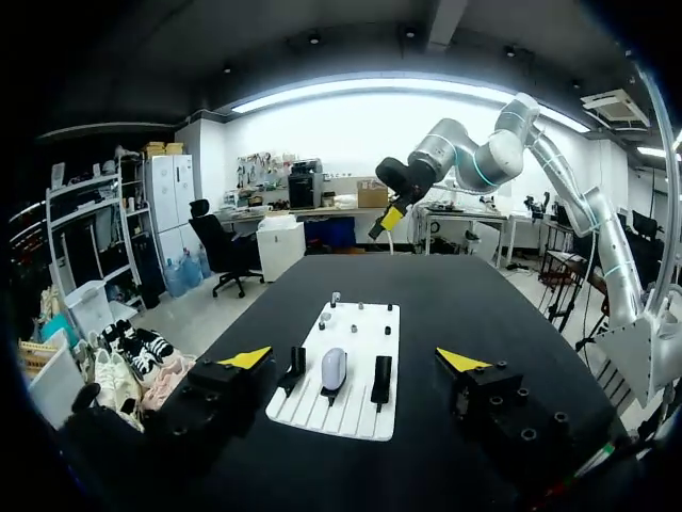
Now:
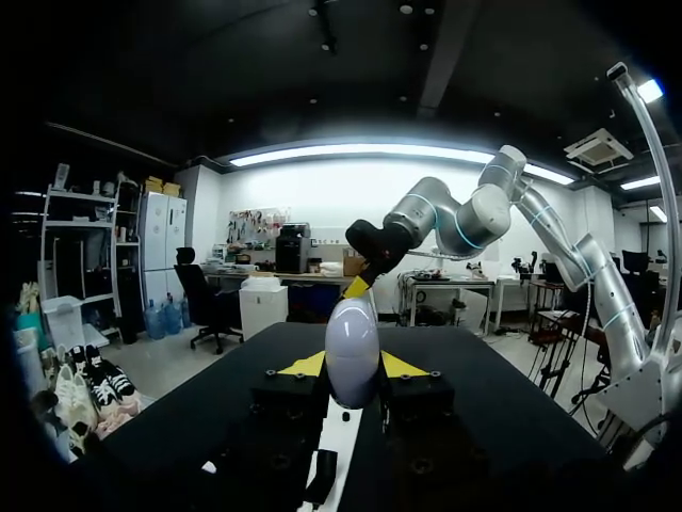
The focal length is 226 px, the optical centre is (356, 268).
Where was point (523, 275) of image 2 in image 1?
[535, 214]
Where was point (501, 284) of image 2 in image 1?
[513, 220]
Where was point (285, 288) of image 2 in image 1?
[301, 224]
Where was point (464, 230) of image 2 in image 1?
[481, 169]
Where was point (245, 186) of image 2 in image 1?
[250, 130]
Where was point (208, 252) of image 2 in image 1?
[219, 200]
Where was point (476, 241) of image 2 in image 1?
[492, 179]
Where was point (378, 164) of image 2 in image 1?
[388, 98]
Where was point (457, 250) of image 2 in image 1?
[475, 185]
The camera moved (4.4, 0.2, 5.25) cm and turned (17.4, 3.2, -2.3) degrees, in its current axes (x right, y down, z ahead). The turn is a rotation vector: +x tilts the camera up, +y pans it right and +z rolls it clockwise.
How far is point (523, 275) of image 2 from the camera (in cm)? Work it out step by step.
Same point in image 1: (535, 214)
Lens distortion: too large to triangulate
Estimated depth ≈ 239.5 cm
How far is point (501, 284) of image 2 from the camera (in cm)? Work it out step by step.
Same point in image 1: (513, 220)
Lens distortion: too large to triangulate
Estimated depth ≈ 249.1 cm
